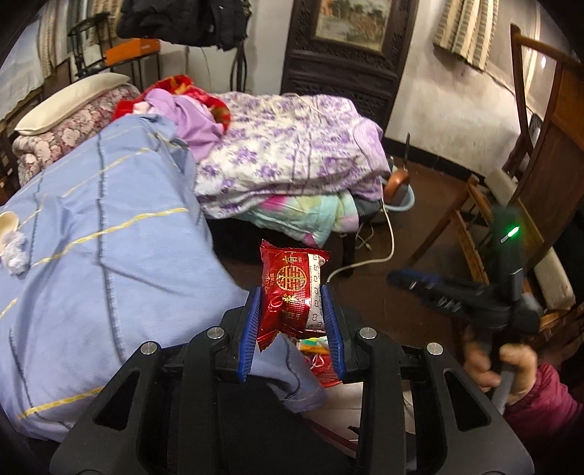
From where the picture was taken, the blue bedspread located at [110, 263] is about 15.4 cm away.
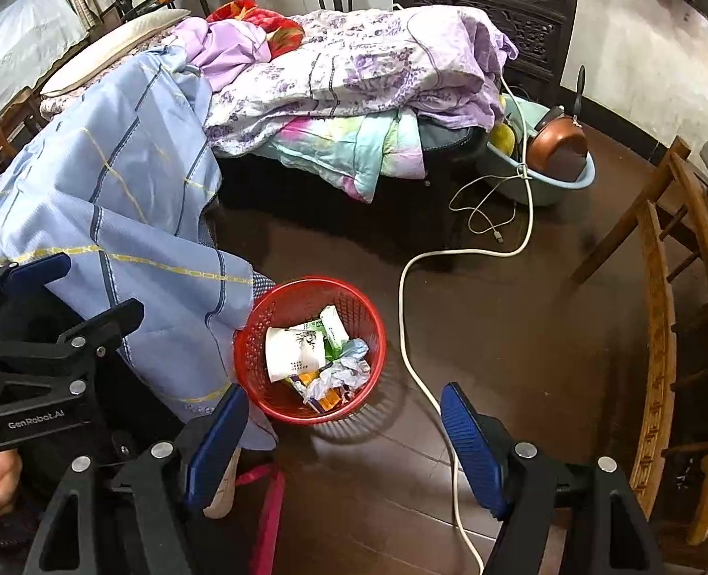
From where the picture was taken, the white paper cup located at [294, 352] is about 42.6 cm away.
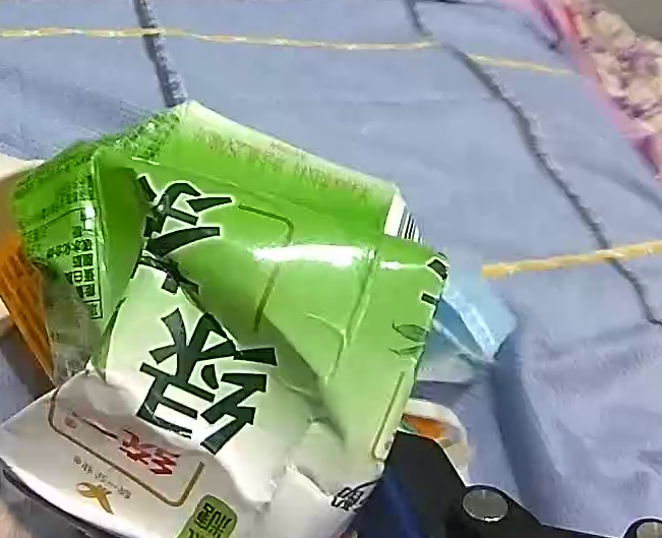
From where the picture was taken, pixel [483, 194] is about 25.0 cm away.
